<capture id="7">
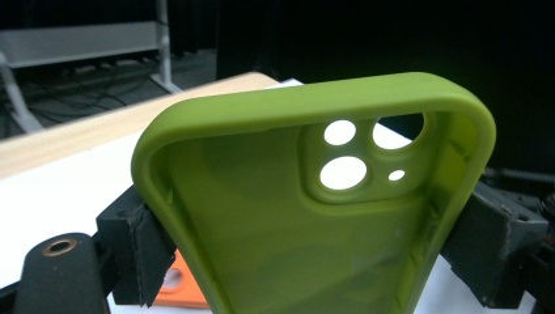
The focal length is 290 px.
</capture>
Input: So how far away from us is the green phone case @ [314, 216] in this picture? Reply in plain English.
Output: Looks like 7.9cm.
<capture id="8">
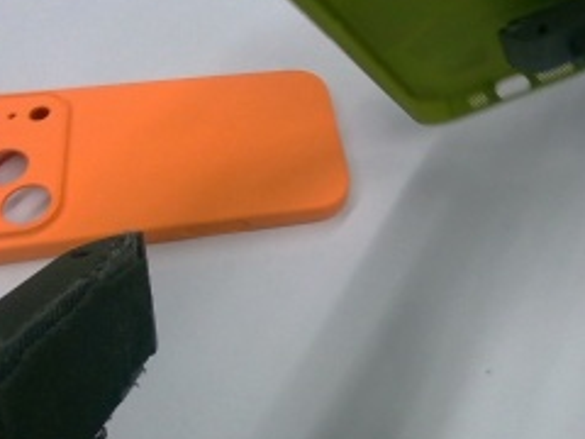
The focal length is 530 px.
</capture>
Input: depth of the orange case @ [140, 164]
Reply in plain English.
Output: Looks like 21.5cm.
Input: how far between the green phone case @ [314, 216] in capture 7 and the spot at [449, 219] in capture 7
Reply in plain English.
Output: Estimated: 3.4cm.
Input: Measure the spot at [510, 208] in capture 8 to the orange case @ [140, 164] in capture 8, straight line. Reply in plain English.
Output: Just about 15.2cm.
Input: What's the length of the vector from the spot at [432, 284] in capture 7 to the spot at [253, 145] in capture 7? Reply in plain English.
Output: They're about 29.4cm apart.
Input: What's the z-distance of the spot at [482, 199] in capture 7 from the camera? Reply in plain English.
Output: Approximately 6.6cm.
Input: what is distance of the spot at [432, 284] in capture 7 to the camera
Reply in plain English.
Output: I'd say 27.8cm.
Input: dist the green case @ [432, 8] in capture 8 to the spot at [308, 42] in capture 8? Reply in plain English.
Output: Roughly 13.0cm.
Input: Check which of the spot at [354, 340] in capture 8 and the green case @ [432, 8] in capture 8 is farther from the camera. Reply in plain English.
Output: The spot at [354, 340] in capture 8, it's more distant.
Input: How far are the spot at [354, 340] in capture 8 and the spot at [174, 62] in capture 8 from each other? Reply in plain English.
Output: That's roughly 15.8cm.
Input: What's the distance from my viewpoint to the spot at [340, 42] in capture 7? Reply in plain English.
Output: About 110.2cm from the camera.
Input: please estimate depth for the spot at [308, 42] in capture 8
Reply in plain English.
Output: Roughly 26.7cm.
